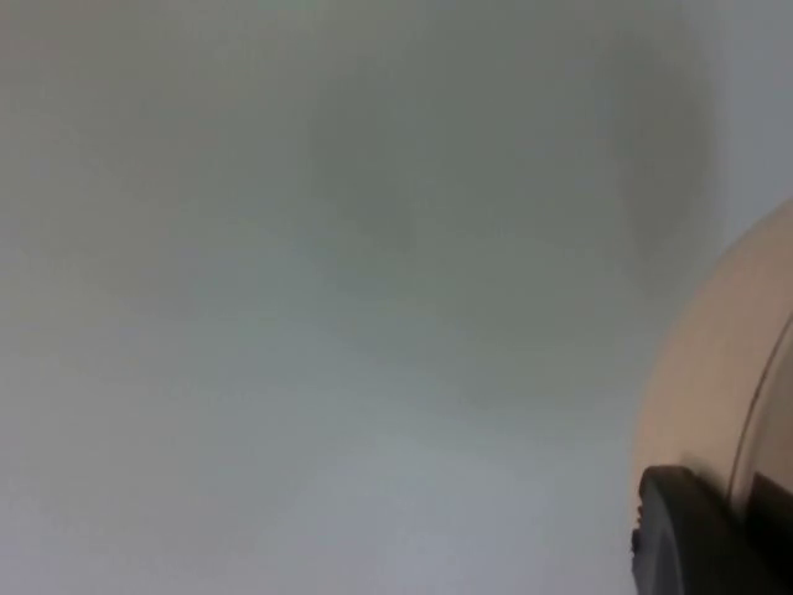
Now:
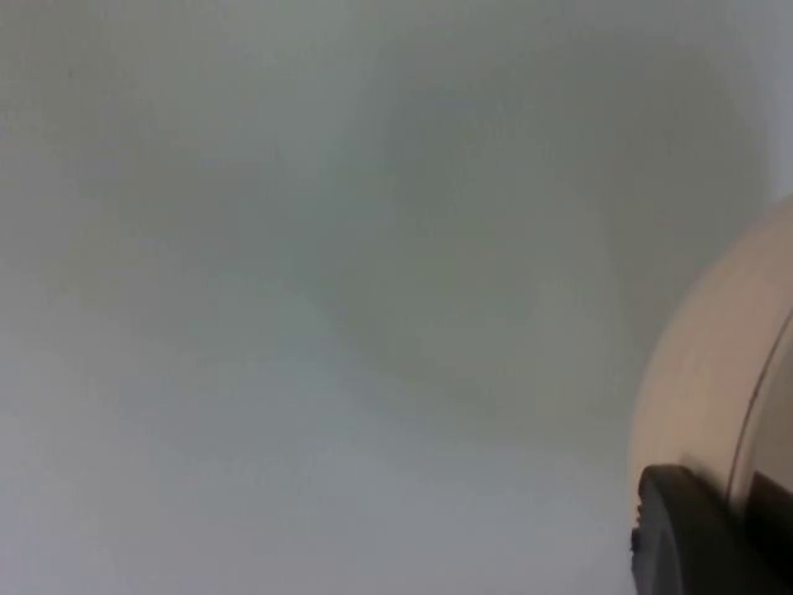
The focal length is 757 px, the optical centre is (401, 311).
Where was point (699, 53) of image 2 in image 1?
out of view
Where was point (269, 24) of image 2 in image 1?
out of view
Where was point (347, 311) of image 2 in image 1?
out of view
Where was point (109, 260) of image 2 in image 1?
out of view
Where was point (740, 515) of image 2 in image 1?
on the gripper
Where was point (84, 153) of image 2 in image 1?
out of view
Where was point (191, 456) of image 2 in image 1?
out of view
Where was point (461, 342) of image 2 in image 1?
out of view
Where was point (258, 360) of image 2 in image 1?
out of view
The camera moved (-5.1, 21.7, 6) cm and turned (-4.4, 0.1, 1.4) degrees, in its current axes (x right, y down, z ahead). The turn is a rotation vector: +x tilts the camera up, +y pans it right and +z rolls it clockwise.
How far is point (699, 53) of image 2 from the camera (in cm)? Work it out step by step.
Match in image 1: out of view, so can't triangulate
Estimated depth: about 23.2 cm
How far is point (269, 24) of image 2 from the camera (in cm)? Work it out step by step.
Match in image 1: out of view, so can't triangulate
Estimated depth: about 20.3 cm
